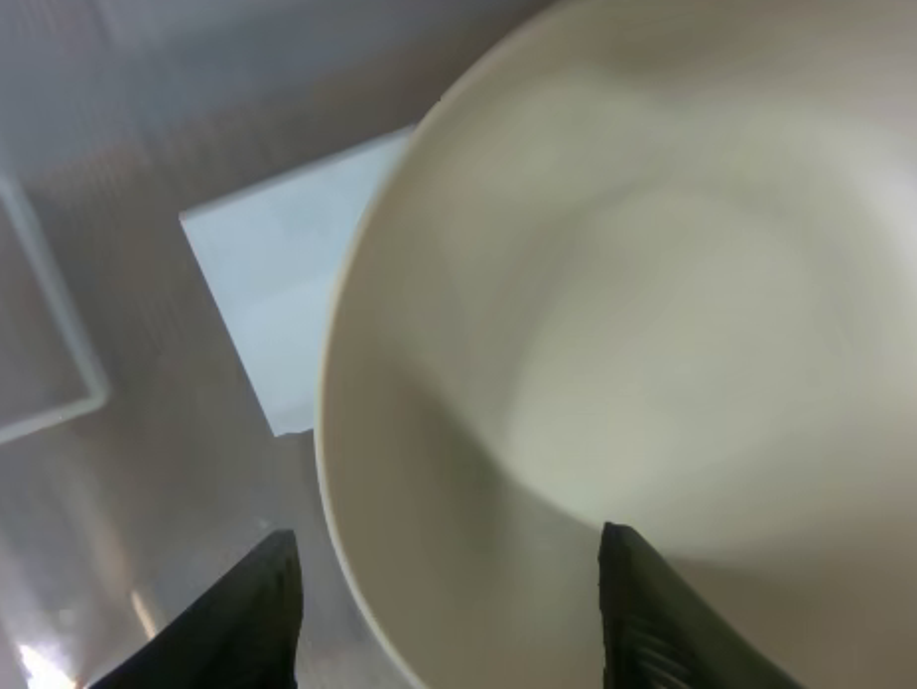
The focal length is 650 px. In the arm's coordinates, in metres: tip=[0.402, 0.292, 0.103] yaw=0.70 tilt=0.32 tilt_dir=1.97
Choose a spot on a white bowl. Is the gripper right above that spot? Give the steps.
White bowl: pixel (703, 330)
Where the gripper would land: (403, 399)
Gap right in the picture ≈ 0.094 m
Gap up in the picture ≈ 0.022 m
Picture right, in the arm's axes = (cos(yaw), sin(yaw)) = (cos(0.70), sin(0.70)) = (0.765, 0.644)
Picture up, in the arm's axes = (-sin(yaw), cos(yaw)) = (-0.644, 0.765)
Move = gap right × picture right + gap up × picture up = 0.094 × (0.765, 0.644) + 0.022 × (-0.644, 0.765) = (0.058, 0.077) m
New position = tip + move = (0.402, 0.292) + (0.058, 0.077) = (0.460, 0.369) m
Distance to move = √(0.058² + 0.077²) = 0.096 m
Lined up (within 0.02 m)? 0.096 ≥ 0.02, so no
